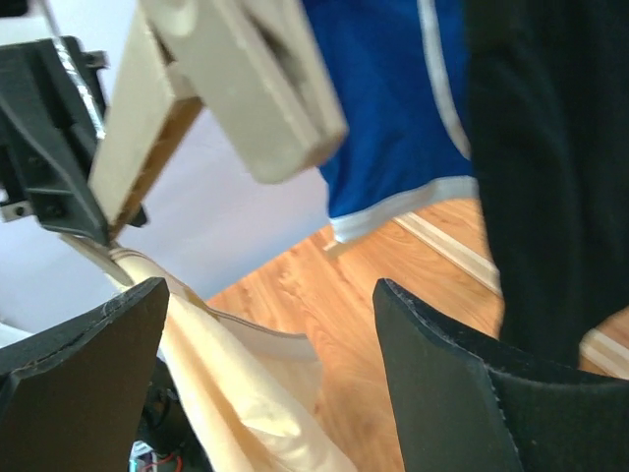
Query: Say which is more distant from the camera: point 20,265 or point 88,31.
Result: Point 20,265
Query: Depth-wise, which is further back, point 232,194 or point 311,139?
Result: Point 232,194
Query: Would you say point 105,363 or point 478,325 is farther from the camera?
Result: Point 478,325
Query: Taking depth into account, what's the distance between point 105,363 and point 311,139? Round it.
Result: 0.07 m
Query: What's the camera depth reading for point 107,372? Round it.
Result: 0.10 m
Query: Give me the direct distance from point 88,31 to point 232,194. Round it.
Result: 0.34 m
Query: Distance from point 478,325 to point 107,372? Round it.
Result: 0.51 m
